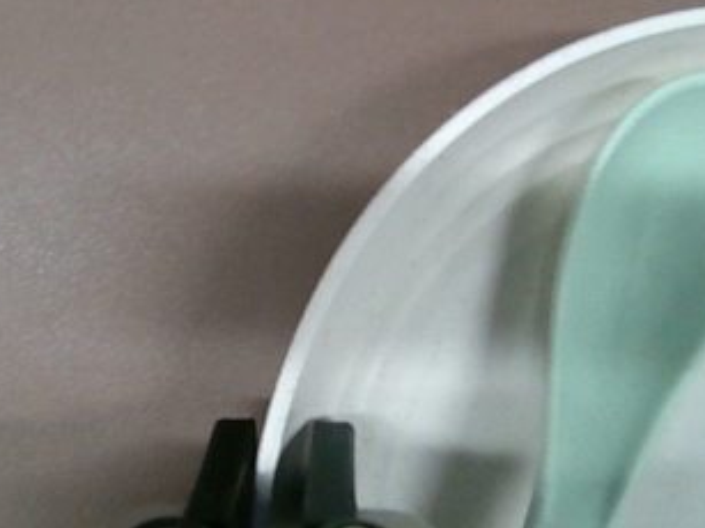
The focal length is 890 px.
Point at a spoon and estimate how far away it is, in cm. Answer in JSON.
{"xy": [653, 278], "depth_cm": 17.4}
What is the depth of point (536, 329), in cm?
17.3
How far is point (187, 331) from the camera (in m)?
0.17
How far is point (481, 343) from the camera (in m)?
0.17
